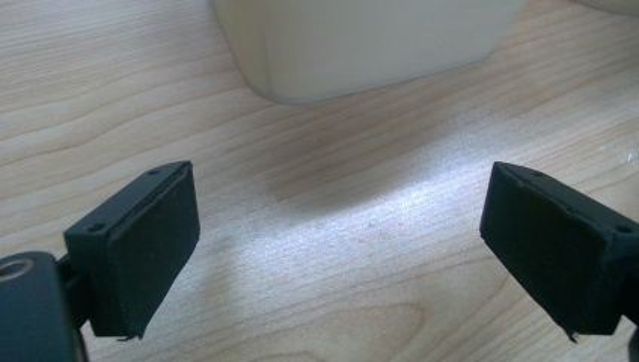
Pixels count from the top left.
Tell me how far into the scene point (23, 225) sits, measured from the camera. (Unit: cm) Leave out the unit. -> 12.0
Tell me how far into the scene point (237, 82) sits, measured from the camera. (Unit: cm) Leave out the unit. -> 15.8
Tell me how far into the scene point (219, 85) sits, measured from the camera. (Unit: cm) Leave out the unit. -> 15.7
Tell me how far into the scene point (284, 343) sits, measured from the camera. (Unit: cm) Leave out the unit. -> 10.6
